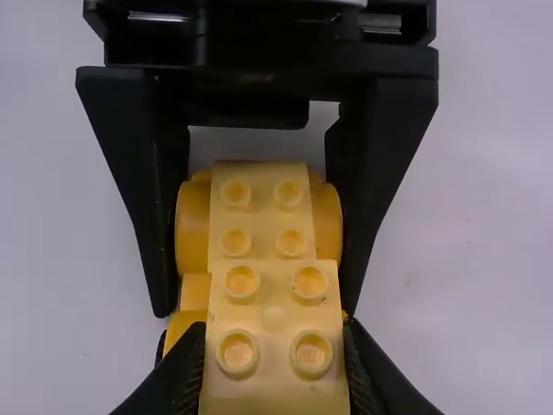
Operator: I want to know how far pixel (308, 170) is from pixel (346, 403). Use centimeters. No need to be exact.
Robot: That's roughly 6 centimeters.
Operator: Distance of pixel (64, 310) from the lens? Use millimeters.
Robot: It's about 133 millimeters away.
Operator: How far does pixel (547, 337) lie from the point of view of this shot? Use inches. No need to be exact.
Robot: Roughly 6 inches.
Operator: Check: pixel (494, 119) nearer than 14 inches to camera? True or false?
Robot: true
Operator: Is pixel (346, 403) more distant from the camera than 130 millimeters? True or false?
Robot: false
